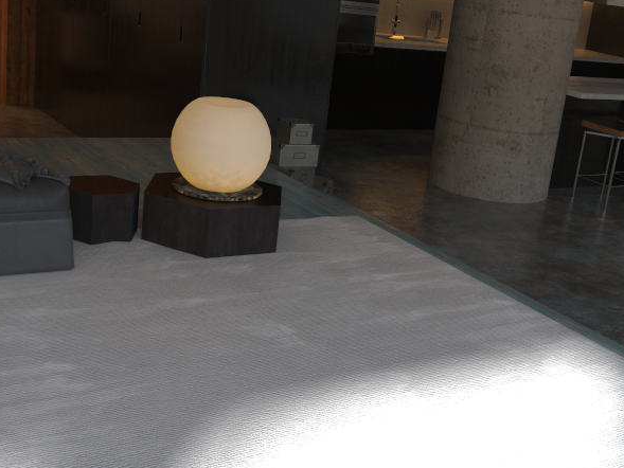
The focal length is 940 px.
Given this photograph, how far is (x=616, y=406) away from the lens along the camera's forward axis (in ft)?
10.6

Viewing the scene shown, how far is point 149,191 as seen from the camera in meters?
4.35

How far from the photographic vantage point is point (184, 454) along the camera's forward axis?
266 cm

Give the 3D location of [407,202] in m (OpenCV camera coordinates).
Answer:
(0.76, -0.25, 7.43)

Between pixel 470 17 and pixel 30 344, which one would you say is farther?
pixel 470 17

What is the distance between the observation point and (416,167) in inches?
343

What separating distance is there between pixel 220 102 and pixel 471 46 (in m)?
3.77

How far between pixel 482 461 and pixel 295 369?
30.4 inches

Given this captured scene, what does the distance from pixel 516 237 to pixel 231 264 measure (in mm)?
3203

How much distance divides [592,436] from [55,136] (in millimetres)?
6262

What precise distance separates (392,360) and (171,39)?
12.6 feet

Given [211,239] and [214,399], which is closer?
[214,399]

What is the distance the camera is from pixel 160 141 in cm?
645

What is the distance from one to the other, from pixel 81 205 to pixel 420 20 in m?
7.94

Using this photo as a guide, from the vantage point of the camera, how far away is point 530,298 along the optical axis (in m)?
5.13

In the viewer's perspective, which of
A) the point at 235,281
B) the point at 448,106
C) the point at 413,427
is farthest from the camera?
the point at 448,106

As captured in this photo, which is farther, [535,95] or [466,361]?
[535,95]

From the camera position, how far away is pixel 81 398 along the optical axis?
2.92 m

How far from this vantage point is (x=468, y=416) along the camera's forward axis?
9.98 feet

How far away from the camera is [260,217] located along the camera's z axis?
4.33 meters

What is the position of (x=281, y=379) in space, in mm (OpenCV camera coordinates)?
(-101, 488, 3170)

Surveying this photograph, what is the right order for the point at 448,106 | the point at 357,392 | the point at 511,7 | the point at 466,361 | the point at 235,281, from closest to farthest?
the point at 357,392, the point at 466,361, the point at 235,281, the point at 511,7, the point at 448,106

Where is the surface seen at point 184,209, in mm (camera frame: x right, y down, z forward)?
(-561, -111, 4247)
